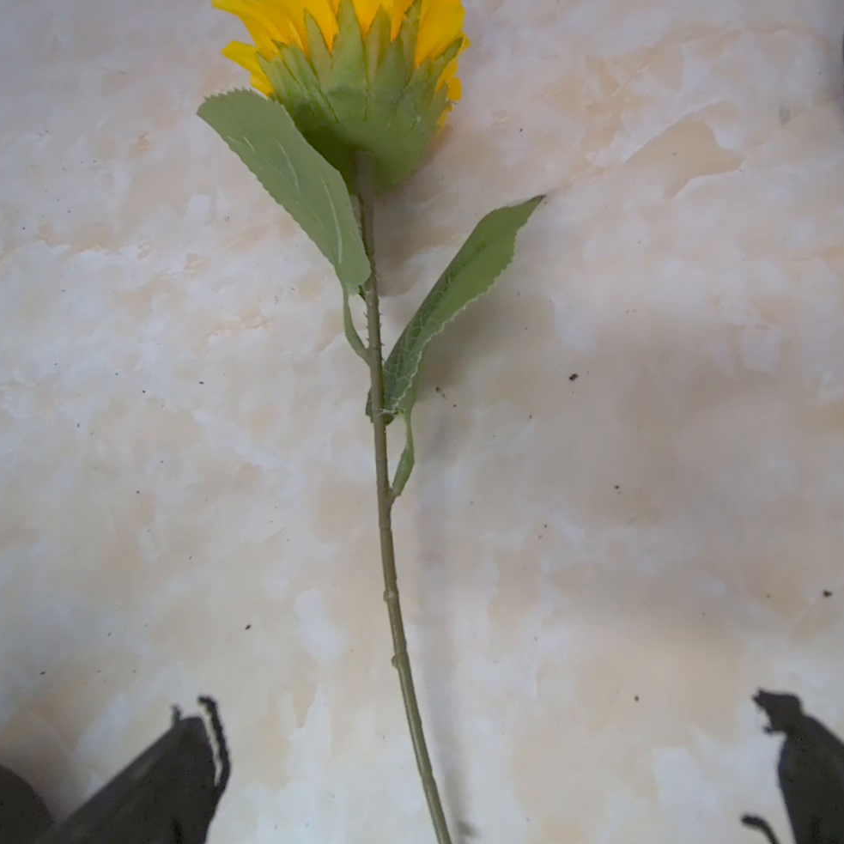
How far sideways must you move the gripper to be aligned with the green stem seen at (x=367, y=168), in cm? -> 4.8 cm to the left
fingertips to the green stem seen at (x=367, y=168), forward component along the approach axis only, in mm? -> 163 mm
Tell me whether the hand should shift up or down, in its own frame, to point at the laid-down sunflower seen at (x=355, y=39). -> up
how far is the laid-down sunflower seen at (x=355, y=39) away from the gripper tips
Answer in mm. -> 189 mm
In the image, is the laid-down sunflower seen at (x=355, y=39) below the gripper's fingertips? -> no
